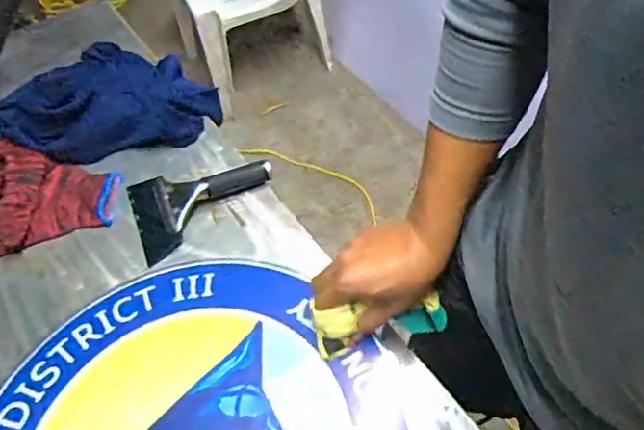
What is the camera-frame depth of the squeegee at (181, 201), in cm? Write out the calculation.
Edge pixels: (133, 215), (271, 176)
True size parallel to the image plane: about 18.6 cm
Size in pixels = sqrt((271 - 133)^2 + (215 - 176)^2) = 143 px
Focal length: about 550 px
Distance = focal length * true size / size in pixels = 550 * 18.6 / 143 = 71.5 cm
